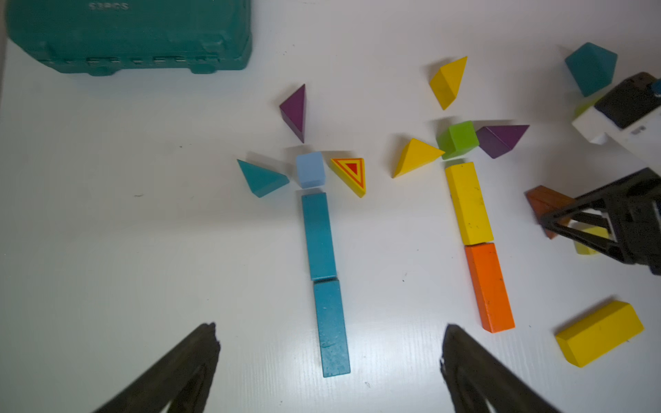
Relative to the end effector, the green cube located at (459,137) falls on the right.
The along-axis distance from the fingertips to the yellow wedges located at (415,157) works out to twenty centimetres.
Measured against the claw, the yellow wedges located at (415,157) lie right.
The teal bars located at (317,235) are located seventeen centimetres from the end effector's fingertips.
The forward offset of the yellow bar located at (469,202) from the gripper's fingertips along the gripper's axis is eighteen centimetres.
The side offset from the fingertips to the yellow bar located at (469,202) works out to sixteen centimetres right.
